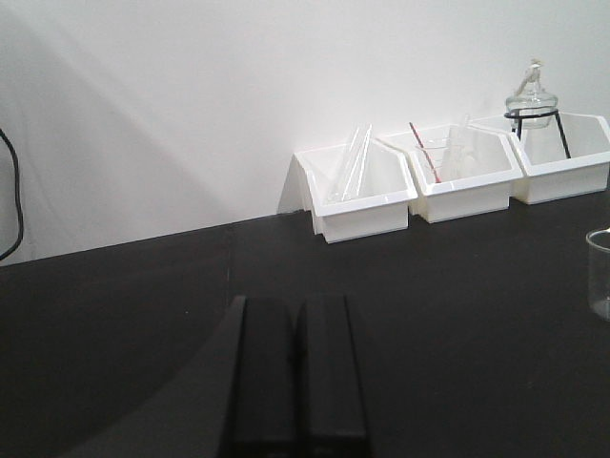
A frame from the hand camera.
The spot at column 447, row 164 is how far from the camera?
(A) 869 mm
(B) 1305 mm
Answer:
(A)
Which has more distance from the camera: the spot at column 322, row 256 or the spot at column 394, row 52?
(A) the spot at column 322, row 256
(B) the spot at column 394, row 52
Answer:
(B)
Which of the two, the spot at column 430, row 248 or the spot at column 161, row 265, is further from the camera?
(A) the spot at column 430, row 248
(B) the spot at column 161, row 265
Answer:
(B)
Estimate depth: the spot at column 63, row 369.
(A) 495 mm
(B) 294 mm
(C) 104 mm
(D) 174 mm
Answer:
(A)
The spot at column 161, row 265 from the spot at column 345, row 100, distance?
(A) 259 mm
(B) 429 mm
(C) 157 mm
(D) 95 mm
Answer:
(B)
